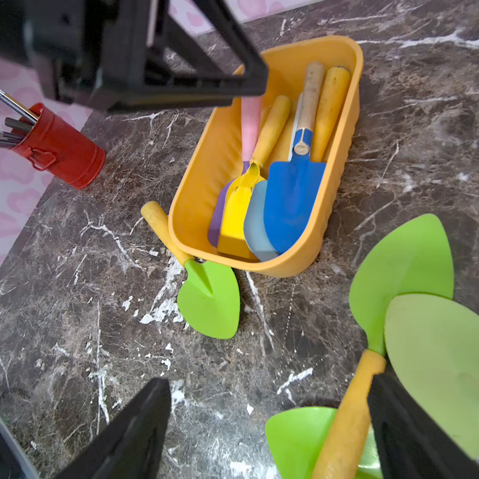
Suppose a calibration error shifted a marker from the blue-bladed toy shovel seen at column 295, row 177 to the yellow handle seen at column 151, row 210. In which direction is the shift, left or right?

left

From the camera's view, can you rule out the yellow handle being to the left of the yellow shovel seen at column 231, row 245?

no

